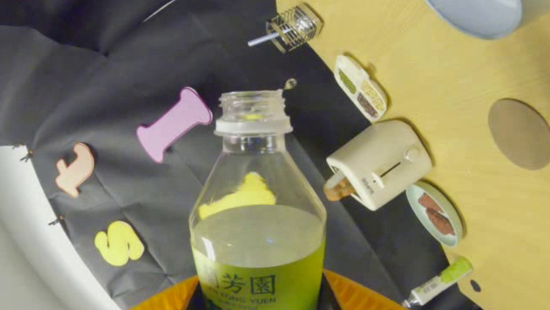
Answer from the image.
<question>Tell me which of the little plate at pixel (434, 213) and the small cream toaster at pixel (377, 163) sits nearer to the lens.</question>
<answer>The small cream toaster is closest.</answer>
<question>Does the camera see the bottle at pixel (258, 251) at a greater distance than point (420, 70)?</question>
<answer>no</answer>
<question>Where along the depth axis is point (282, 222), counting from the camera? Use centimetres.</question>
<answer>Maybe 9.5 cm.</answer>
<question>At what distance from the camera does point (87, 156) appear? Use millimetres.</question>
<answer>It's roughly 918 mm from the lens.</answer>
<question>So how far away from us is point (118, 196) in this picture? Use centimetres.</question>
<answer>About 92.1 cm from the camera.</answer>
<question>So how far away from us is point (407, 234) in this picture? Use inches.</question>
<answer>Estimated at 29.5 in.</answer>
